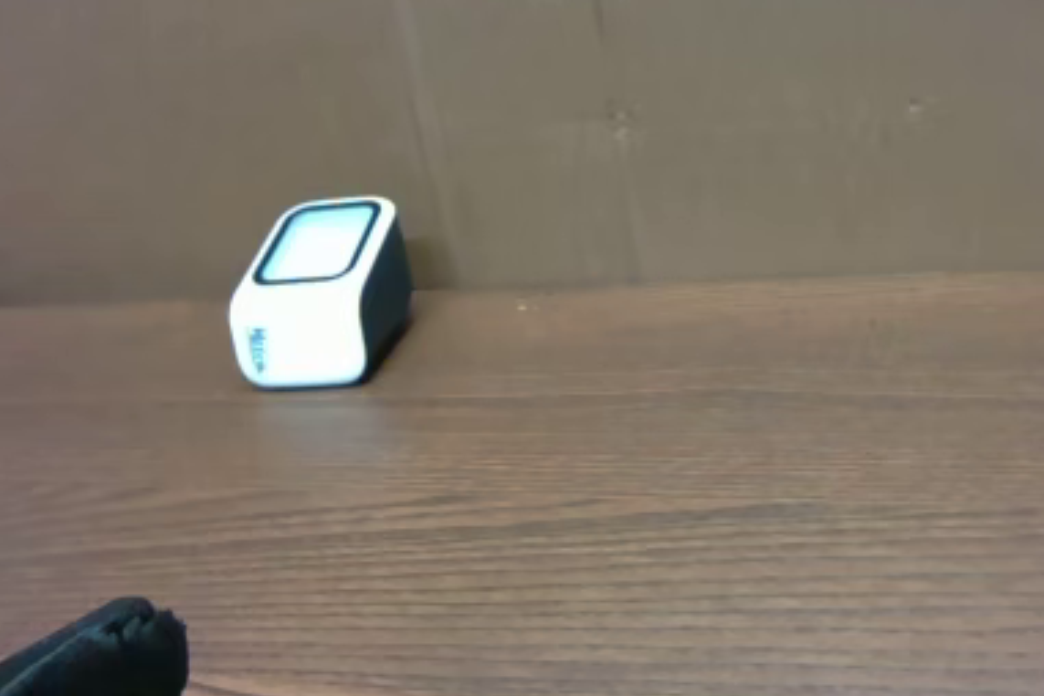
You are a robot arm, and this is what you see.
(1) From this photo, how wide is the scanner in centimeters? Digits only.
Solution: 12.1
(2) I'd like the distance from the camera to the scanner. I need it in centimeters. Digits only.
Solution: 55.4
